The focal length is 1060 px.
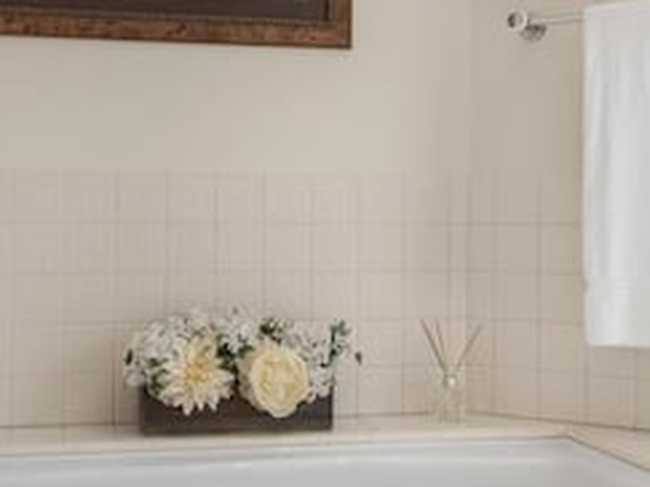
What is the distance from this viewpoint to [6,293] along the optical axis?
2.43 m

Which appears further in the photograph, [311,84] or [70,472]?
[311,84]

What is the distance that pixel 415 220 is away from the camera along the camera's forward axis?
2.66 meters

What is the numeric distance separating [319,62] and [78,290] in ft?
2.61

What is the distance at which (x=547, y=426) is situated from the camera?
2.50m

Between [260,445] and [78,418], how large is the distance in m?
0.47

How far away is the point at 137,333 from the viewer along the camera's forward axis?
2.44 metres

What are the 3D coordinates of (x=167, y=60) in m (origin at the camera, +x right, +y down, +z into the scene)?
(-0.37, -0.43, 2.50)

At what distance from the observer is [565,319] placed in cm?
257

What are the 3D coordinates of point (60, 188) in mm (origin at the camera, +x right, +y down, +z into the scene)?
(-615, -128, 2450)

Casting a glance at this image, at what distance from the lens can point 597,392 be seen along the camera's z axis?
253cm

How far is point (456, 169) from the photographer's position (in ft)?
8.79

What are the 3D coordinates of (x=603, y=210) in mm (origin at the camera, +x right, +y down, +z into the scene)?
(618, -75, 2387)

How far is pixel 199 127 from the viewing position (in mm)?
2523

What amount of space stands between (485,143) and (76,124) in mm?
1001

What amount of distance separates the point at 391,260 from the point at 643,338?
24.7 inches

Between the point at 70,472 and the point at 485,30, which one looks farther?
the point at 485,30

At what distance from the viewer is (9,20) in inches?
93.9

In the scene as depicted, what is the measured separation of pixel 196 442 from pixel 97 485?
0.77ft

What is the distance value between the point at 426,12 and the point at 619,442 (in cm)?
113
